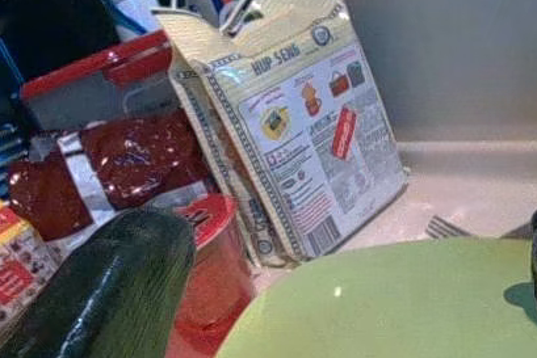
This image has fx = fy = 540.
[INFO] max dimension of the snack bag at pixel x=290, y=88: 21.1 cm
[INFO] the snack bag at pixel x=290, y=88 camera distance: 40.5 cm
